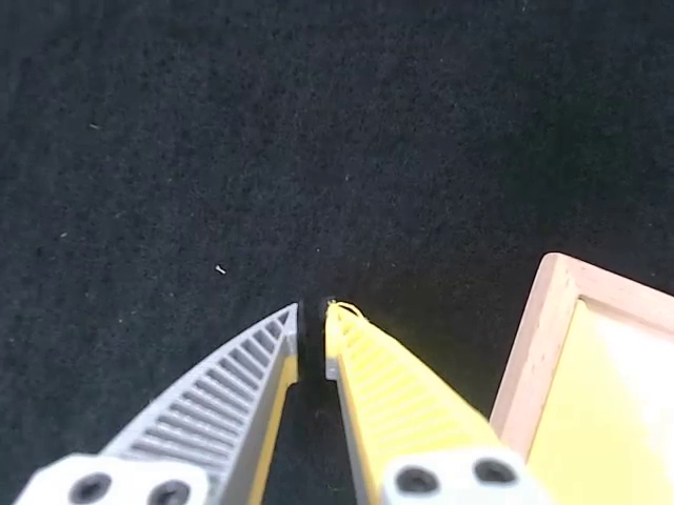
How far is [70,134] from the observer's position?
13.9cm

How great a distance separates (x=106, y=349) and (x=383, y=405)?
0.09 meters

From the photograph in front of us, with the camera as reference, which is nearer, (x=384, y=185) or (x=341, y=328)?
(x=341, y=328)

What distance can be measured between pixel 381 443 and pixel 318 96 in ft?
0.34

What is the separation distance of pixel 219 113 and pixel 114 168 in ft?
0.11

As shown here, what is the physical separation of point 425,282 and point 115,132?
0.10 meters

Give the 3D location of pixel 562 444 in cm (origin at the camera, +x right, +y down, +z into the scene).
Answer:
(6.7, 5.6, 13.6)

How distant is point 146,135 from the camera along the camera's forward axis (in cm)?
14.0

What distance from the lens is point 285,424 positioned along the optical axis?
13.8 cm

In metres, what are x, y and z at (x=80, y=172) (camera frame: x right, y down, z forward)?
(-0.070, -0.021, 0.138)

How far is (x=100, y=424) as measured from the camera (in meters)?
0.13

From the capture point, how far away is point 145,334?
5.39 inches

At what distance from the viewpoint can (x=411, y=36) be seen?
0.15m

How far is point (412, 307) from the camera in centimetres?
14.4

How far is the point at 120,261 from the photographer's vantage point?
0.452 ft

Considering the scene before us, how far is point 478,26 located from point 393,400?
120 millimetres

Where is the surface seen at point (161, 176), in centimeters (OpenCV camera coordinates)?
(-4.8, -2.0, 14.0)

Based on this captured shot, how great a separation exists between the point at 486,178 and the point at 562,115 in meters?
0.03

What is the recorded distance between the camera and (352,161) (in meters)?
0.14
